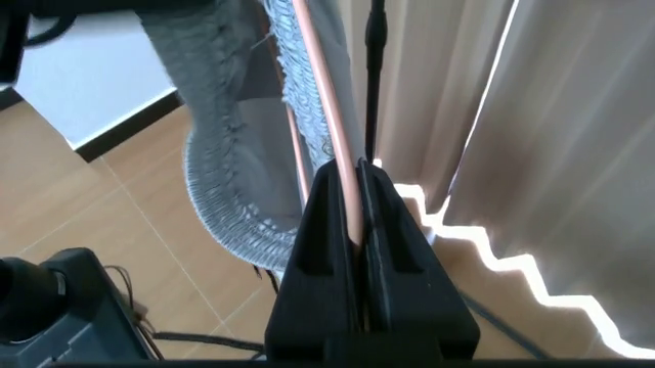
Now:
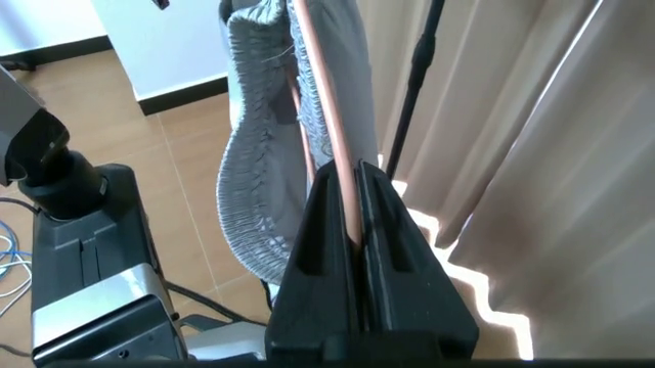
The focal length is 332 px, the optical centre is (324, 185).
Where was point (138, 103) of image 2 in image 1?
[76, 152]
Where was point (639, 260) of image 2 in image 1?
[633, 179]
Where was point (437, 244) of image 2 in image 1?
[427, 211]
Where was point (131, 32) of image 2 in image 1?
[39, 78]
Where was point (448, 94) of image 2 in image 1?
[405, 62]
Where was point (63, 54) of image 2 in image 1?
out of view
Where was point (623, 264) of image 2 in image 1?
[618, 186]
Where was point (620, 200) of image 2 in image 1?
[605, 128]
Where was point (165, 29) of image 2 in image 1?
[77, 64]
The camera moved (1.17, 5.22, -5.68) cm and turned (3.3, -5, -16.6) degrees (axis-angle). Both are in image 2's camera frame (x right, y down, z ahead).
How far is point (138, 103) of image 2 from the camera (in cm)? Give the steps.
Same point in image 1: (76, 152)
Lens distortion: small
With the camera's turn undone = (76, 152) rotated by (-3.3, 5, 16.6) degrees = (136, 111)
Parallax in y = 111 - 103 = 8 px, too small to triangulate
Depth by eye ≈ 163.6 cm
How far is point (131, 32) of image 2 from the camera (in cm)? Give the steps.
Same point in image 1: (39, 78)
Lens distortion: small
With the camera's turn undone = (39, 78) rotated by (-3.3, 5, 16.6) degrees = (126, 38)
Parallax in y = 38 - 32 = 6 px, too small to triangulate
Depth by eye ≈ 142.5 cm
